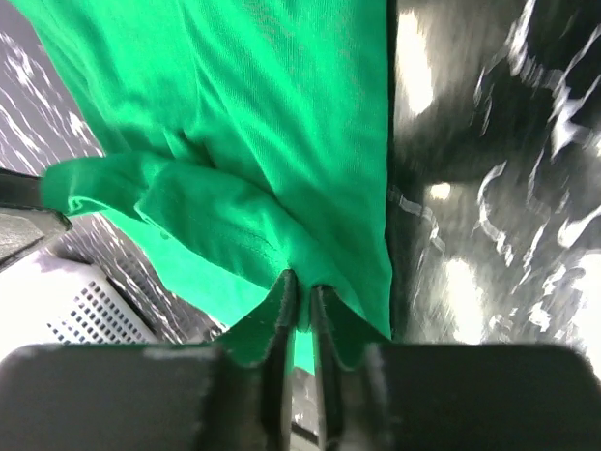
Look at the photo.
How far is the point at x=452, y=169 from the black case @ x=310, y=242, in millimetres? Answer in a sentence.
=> There isn't a black case in this view.
